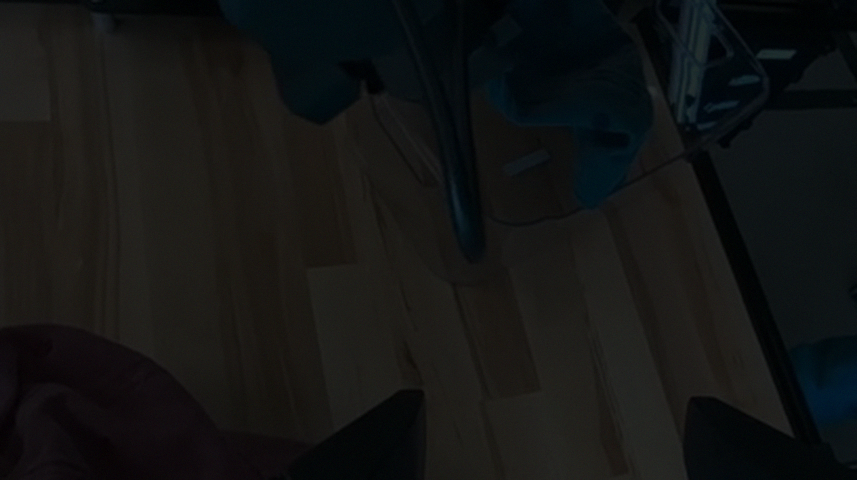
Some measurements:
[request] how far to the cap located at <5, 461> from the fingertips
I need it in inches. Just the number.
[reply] 10.1
